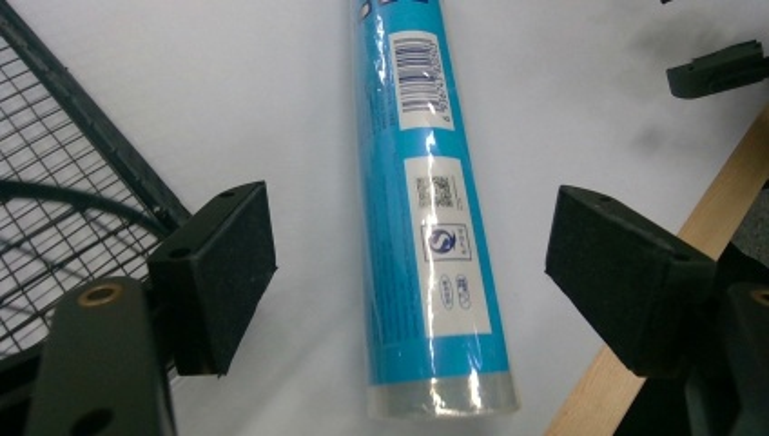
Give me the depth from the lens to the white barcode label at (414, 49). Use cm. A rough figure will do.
Approximately 19 centimeters.
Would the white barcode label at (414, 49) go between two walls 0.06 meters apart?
yes
